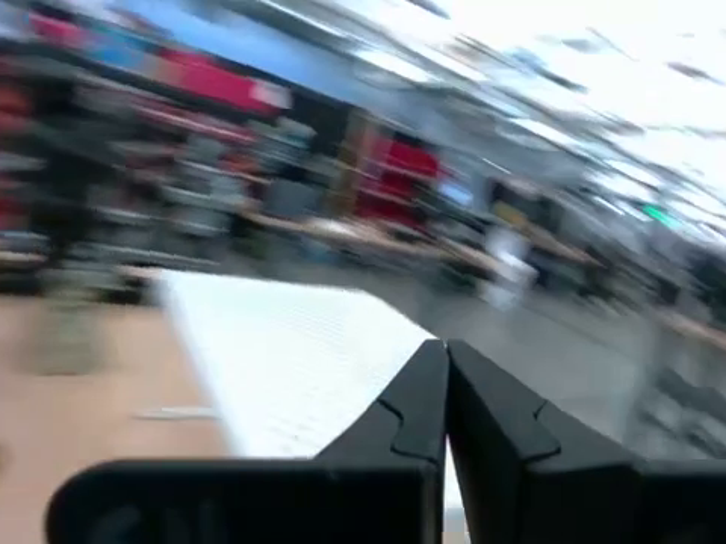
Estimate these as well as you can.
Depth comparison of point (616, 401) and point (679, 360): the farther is point (616, 401).
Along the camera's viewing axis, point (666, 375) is 2.36 m out.
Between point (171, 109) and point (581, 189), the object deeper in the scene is point (581, 189).
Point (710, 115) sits 3.68 m from the camera.
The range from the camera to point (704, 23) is 3.58 m.
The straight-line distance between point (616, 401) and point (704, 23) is 2.98 m.
